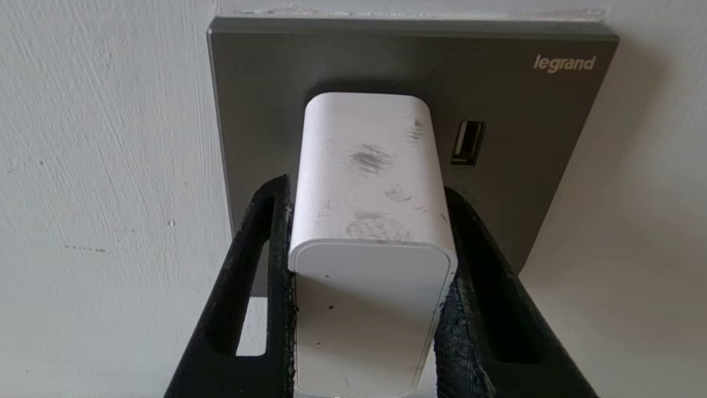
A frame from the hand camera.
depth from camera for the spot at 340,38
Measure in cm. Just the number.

11.2

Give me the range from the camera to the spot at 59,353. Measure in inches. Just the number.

7.8

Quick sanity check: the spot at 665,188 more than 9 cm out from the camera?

yes

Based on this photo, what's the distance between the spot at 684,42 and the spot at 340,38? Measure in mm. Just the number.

77

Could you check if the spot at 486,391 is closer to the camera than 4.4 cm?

no

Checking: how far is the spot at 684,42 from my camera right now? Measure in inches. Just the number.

4.9

